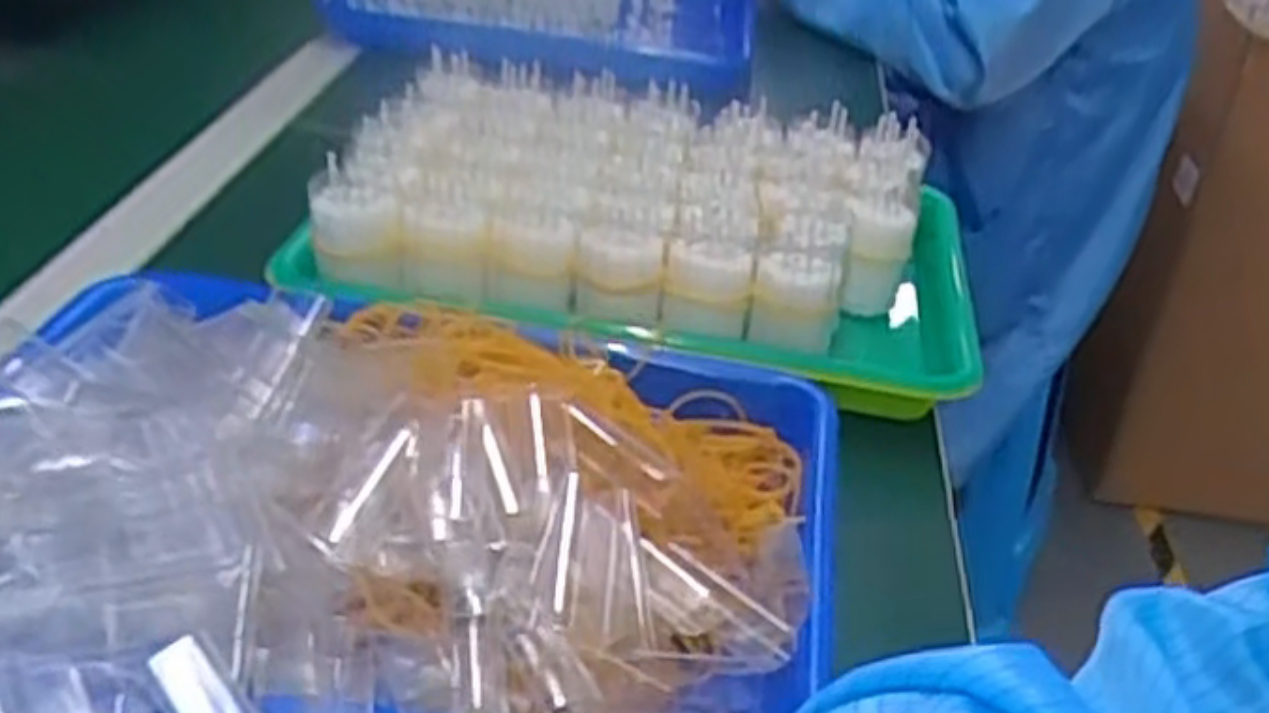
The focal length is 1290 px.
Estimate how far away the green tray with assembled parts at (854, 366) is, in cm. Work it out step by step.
Edges: (267, 277), (957, 230)
Real size ~ 36.7 cm
Size in the image = sqrt((957 - 267)**2 + (277 - 230)**2) = 692 px
Distance = focal length * real size / size in the image = 1290 * 36.7 / 692 = 68.4 cm
